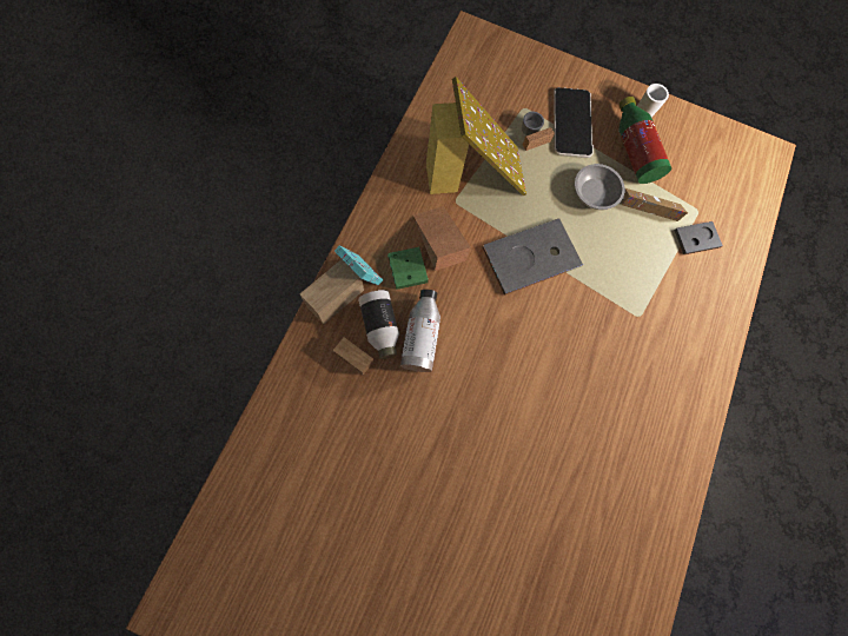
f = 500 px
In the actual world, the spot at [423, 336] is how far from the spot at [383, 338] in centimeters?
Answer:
6.6
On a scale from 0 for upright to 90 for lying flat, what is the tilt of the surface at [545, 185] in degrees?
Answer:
90
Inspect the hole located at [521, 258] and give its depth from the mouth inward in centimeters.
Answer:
0.5
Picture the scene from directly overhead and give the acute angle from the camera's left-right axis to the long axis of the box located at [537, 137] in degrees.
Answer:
24
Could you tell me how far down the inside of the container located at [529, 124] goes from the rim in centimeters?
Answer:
2.0
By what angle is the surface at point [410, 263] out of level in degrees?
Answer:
1
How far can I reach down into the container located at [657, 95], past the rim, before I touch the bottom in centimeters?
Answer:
4.9
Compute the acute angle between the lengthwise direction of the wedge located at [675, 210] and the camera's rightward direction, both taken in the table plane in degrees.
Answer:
16
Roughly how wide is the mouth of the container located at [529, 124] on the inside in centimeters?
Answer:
3.6
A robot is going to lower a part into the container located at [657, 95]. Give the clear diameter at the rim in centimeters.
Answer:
3.7
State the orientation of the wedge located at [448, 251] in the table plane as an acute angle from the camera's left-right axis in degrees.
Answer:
70
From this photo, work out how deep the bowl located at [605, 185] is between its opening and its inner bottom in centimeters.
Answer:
2.0
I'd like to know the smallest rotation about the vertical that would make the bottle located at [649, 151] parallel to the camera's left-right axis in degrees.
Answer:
77
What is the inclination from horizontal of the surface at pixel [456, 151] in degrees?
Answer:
90
